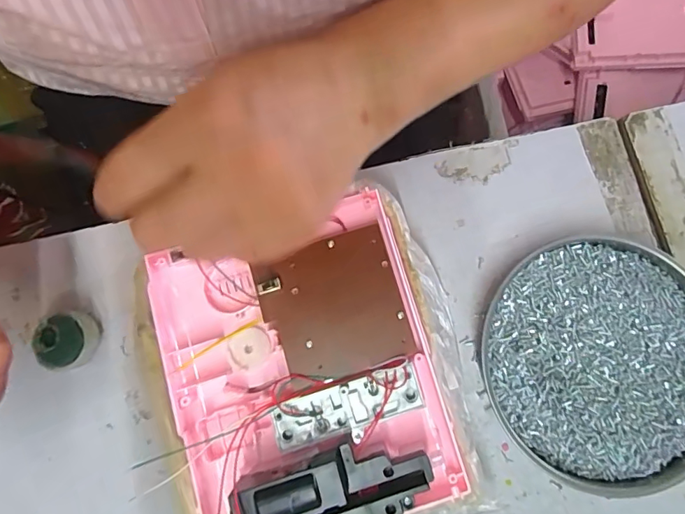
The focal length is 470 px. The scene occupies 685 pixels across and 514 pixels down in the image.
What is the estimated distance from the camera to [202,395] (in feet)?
0.863

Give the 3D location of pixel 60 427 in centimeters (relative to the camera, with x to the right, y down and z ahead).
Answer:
(-16.4, 9.9, 29.7)

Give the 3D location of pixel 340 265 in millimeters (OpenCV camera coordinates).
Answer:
(-1, 4, 261)

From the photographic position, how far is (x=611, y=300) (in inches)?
10.59

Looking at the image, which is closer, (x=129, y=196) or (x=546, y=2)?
(x=129, y=196)

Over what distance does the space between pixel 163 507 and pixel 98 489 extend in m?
0.039

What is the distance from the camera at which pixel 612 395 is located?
0.891ft

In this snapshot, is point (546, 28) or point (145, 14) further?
point (546, 28)

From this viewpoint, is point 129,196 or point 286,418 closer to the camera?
point 129,196

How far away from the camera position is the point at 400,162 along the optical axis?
30.2cm

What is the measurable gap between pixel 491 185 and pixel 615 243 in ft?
0.266

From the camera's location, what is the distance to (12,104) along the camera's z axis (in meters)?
0.554

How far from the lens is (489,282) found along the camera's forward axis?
292 millimetres

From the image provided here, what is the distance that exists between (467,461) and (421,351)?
5.8cm

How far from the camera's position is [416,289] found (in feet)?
0.838

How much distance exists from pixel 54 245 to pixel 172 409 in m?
0.137

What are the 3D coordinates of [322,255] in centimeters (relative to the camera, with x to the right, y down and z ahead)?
(-1.0, -0.1, 26.2)

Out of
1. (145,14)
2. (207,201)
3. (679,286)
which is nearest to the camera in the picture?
(207,201)

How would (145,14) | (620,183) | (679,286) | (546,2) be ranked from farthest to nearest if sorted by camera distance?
(620,183) → (679,286) → (546,2) → (145,14)

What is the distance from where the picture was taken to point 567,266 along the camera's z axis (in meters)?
0.275

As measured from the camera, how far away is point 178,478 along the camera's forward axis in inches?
9.79

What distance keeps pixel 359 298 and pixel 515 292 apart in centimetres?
9.4

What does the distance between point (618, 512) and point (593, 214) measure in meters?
0.172
